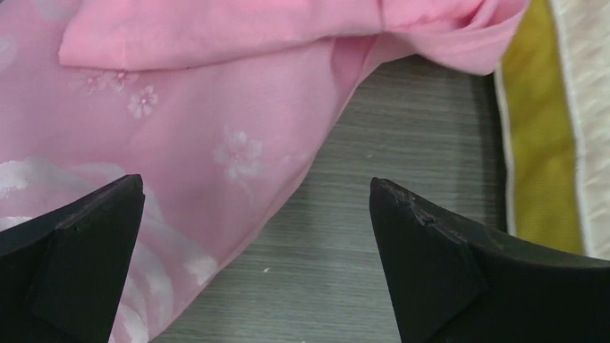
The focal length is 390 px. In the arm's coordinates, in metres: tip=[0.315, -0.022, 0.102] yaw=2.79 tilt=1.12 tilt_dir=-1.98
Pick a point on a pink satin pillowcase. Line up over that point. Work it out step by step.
Pink satin pillowcase: pixel (196, 130)
Where the gripper would land: (248, 196)
Offset right in the picture ≈ -0.025 m
Offset up in the picture ≈ 0.030 m
Picture right, in the arm's axes = (cos(yaw), sin(yaw)) = (cos(2.79), sin(2.79)) = (-0.939, 0.344)
Picture up, in the arm's axes = (-sin(yaw), cos(yaw)) = (-0.344, -0.939)
Move = offset right · picture right + offset up · picture up = -0.025 · (-0.939, 0.344) + 0.030 · (-0.344, -0.939) = (0.013, -0.037) m
Goal = tip + move = (0.315, -0.022) + (0.013, -0.037) = (0.328, -0.059) m
Distance to move = √(0.013² + (-0.037)²) = 0.039 m
Lined up to begin with (within 0.02 m)? 0.039 ≥ 0.02, so no
